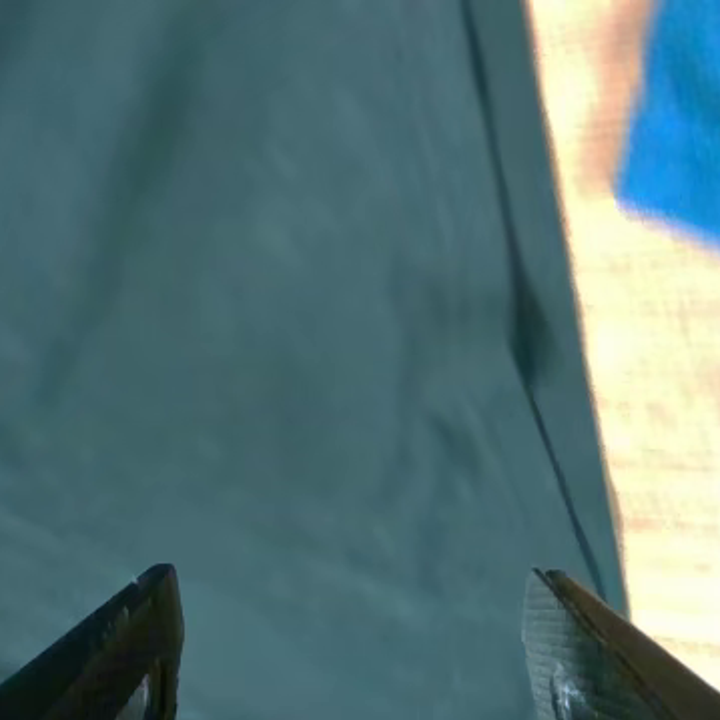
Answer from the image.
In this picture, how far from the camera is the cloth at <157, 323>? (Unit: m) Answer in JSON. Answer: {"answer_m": 0.234}
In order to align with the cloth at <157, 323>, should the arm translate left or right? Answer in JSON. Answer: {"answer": "left"}
